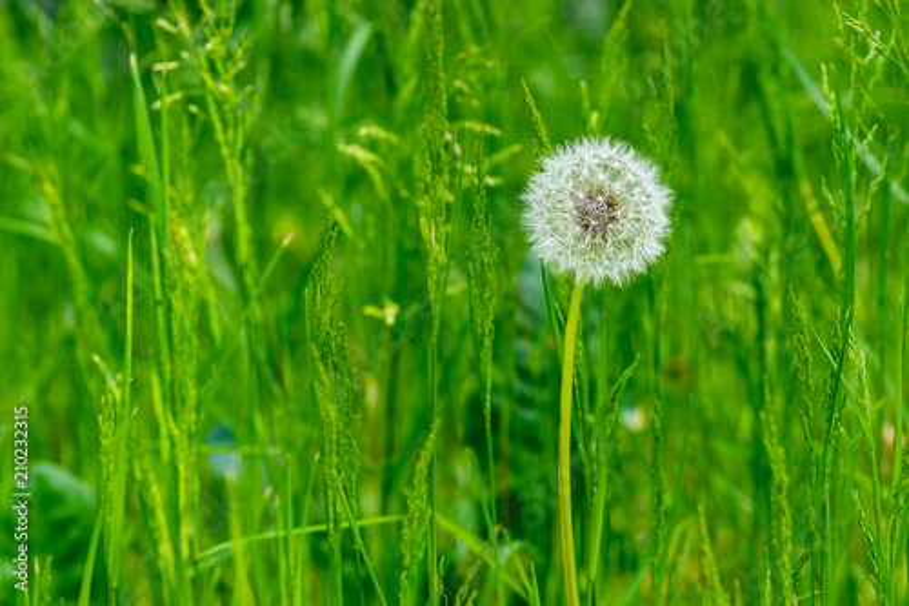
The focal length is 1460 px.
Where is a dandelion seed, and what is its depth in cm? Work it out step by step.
Position in the image: (597, 212)
Edges: (540, 168), (657, 257)
Apparent span = √((657 - 540)² + (257 - 168)²) = 147 px
Actual span ≈ 4.4 cm
Distance = focal length · actual span / apparent span = 1460 · 4.4 / 147 = 43.7 cm
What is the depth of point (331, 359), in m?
0.416
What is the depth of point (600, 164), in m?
0.450
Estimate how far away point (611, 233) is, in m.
0.436
